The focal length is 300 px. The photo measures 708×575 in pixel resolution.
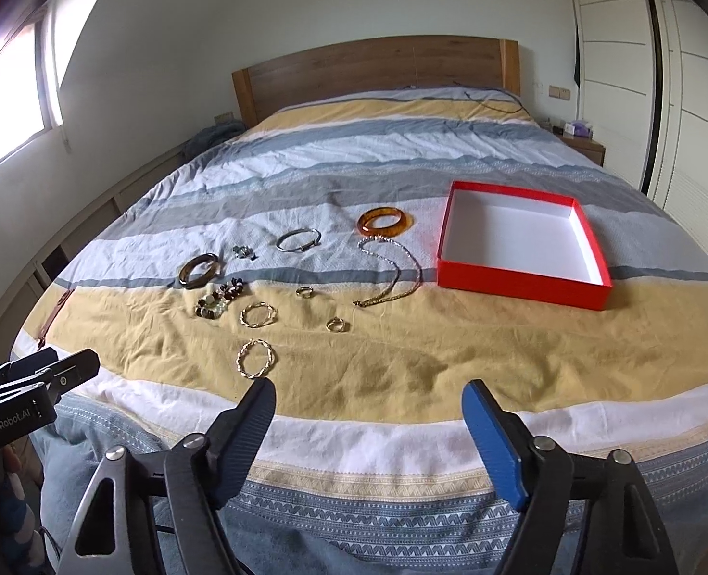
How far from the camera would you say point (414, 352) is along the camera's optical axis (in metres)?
0.258

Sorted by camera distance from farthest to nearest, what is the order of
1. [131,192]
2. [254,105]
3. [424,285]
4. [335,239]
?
[254,105]
[131,192]
[335,239]
[424,285]

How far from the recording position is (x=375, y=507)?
0.159m

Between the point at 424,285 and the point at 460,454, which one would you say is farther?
the point at 424,285

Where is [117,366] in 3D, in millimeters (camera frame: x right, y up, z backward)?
(-329, -101, -301)

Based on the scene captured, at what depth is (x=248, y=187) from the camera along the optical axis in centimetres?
70.5

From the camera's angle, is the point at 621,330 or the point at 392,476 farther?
the point at 621,330

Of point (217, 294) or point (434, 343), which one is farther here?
point (217, 294)

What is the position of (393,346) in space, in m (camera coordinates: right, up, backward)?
(0.036, -0.054, -0.267)

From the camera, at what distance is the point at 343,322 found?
302 millimetres

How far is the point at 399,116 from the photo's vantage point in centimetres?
119.8

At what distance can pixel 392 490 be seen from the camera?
16.4cm

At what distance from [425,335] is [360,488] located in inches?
5.89

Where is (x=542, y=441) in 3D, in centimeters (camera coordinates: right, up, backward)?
(5.3, -4.3, -6.3)

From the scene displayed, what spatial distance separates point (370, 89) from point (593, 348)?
185.5 centimetres

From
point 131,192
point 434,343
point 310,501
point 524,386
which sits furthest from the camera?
point 131,192

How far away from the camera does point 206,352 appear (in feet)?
0.950

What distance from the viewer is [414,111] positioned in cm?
123.0

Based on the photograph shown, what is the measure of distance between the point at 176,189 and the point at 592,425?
4.035 ft

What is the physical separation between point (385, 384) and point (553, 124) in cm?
215.5

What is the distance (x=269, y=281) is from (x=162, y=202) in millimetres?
766

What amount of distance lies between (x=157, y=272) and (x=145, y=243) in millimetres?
202

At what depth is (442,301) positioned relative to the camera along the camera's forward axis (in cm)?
29.9
